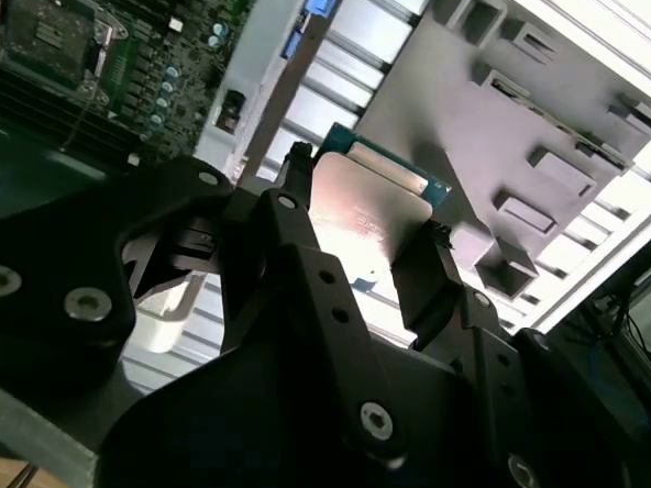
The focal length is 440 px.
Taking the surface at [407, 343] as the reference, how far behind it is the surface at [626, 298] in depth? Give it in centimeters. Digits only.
68.5
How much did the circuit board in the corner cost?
Can't tell from the photo.
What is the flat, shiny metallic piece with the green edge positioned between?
It is between the two black fingers of your gripper.
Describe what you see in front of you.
Black gripper fingers with visible screws reach in from the bottom, holding a flat metallic piece with a green edge. Behind them is a light grey panel with raised blocks and recesses, on a ribbed metal-looking surface. A green circuit board with electronic components fills the upper left corner.
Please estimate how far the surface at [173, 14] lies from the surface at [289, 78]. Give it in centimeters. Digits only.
9.3
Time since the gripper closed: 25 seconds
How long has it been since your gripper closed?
It has been 25 seconds since the gripper closed.
